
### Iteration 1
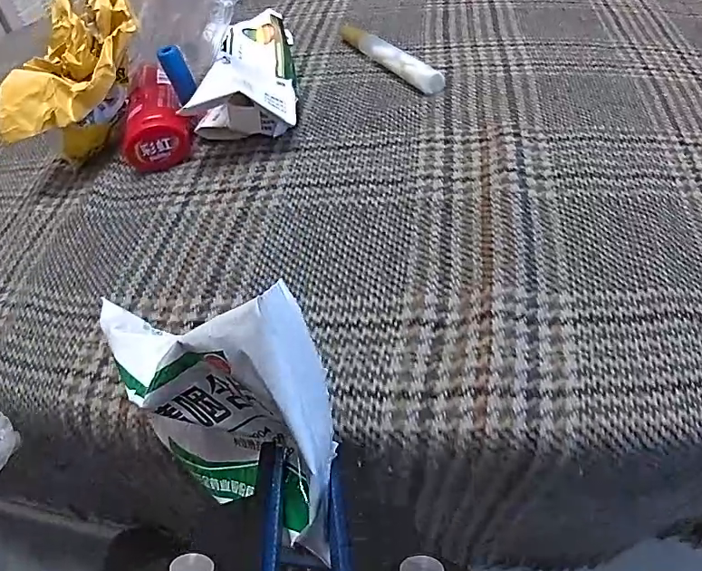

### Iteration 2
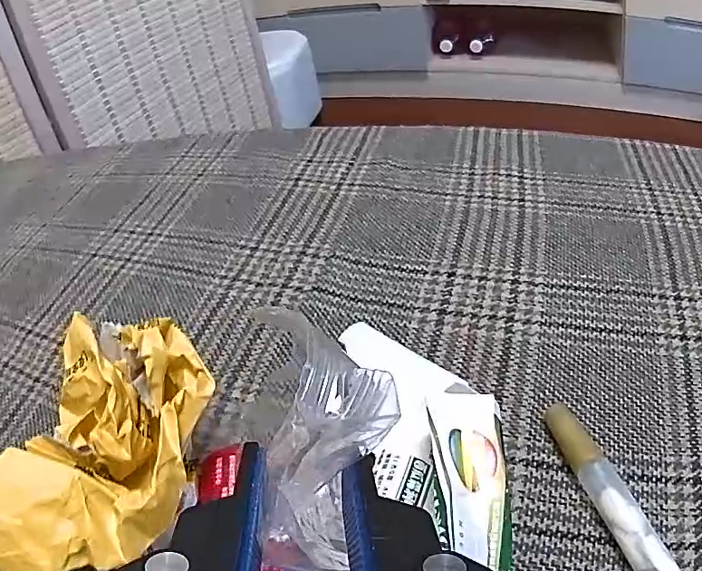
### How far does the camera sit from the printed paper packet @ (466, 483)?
Approximately 166 millimetres.

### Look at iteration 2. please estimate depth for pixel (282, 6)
Approximately 1359 millimetres.

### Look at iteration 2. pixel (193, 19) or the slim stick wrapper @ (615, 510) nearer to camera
The slim stick wrapper @ (615, 510).

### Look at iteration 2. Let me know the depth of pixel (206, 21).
Approximately 878 millimetres.

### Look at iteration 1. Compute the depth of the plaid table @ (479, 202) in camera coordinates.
Approximately 224 millimetres.

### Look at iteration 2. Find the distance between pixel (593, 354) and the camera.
Approximately 238 millimetres.

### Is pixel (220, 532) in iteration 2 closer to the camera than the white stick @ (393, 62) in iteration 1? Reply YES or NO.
YES.

